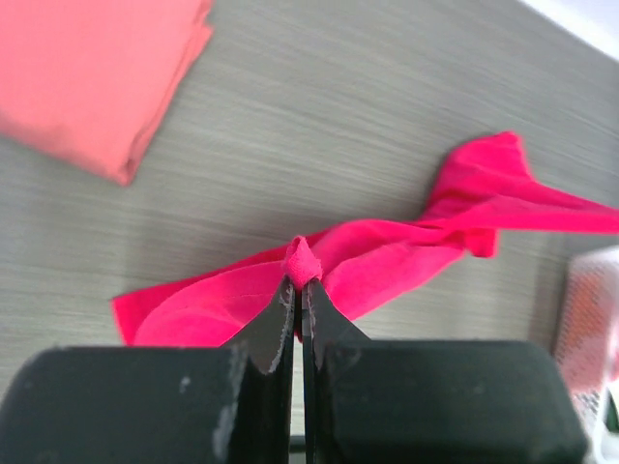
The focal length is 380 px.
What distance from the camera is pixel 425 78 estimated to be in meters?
0.542

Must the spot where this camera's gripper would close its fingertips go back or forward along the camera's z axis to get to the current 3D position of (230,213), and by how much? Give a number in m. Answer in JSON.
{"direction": "forward", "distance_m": 0.276}

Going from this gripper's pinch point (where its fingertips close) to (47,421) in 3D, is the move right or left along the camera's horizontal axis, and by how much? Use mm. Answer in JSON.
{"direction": "left", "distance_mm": 17}

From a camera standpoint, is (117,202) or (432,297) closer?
(117,202)

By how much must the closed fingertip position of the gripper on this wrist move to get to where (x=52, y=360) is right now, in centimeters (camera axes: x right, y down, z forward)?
(-1.9, -0.7, -11.6)

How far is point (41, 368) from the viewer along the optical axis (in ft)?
0.106

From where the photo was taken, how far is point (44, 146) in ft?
1.096

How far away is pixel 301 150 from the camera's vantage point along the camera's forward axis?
462mm

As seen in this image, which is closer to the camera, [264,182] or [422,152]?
[264,182]

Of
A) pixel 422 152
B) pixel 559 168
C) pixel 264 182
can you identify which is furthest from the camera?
pixel 559 168

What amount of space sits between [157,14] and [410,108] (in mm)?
336

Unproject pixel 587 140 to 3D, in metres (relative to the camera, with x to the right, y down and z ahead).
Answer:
(0.514, -0.174, 0.697)

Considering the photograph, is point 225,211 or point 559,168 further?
point 559,168

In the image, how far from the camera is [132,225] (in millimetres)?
385

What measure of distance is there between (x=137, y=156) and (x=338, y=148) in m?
0.235

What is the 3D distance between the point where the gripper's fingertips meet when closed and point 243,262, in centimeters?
28.8

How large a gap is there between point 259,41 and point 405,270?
32.1cm

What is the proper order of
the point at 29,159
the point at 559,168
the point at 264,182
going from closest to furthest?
1. the point at 29,159
2. the point at 264,182
3. the point at 559,168

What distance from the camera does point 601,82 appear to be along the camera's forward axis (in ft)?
2.350

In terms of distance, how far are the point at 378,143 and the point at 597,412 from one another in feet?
1.674

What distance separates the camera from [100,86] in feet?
1.125

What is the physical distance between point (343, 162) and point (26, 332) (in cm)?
38.1

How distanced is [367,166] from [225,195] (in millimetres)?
191

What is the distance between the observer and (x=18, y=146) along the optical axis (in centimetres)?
34.7

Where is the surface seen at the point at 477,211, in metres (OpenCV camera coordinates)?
(0.202, -0.028, 0.457)

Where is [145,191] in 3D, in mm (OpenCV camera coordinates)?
(-170, -44, 390)

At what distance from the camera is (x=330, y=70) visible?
480 mm
